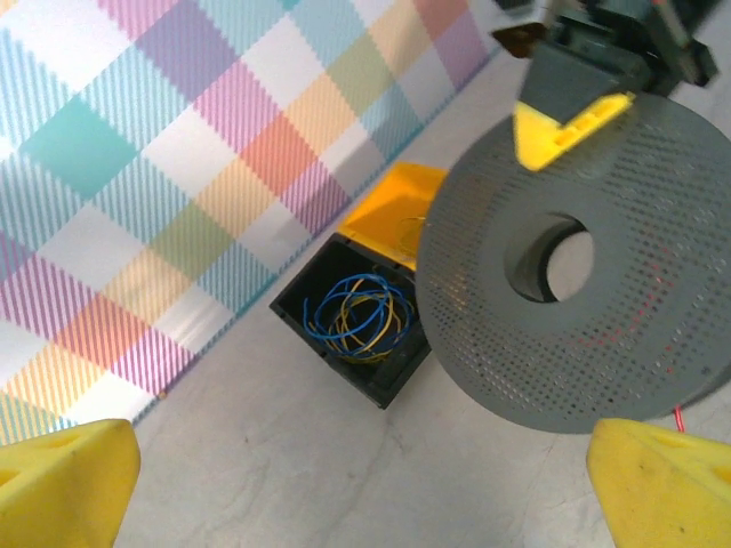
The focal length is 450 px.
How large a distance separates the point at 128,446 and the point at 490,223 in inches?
9.97

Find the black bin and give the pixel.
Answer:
(394,386)

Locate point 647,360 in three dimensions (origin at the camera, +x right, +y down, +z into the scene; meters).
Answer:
(0.141, 0.041, 0.217)

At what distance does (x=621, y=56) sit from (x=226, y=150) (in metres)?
0.503

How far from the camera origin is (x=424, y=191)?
0.552 meters

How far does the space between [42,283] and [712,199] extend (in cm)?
66.4

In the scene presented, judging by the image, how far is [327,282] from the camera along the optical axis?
0.543 meters

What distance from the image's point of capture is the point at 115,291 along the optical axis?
0.607 m

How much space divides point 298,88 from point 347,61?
87 mm

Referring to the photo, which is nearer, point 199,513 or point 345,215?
point 199,513

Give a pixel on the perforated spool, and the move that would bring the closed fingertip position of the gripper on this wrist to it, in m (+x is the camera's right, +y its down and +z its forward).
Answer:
(640, 285), offset (0.141, -0.030, 0.131)

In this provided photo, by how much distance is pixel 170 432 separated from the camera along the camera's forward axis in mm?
611

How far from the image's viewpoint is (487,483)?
36.2 centimetres

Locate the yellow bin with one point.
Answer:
[388, 217]

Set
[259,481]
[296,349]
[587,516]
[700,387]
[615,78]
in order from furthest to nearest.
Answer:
[296,349]
[259,481]
[587,516]
[615,78]
[700,387]

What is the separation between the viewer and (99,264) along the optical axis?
22.99 inches

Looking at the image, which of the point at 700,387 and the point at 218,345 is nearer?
the point at 700,387

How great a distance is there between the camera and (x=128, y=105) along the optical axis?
534 millimetres

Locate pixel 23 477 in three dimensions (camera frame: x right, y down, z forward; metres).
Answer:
(-0.051, 0.031, 0.068)

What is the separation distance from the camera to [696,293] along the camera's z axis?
8.07 inches
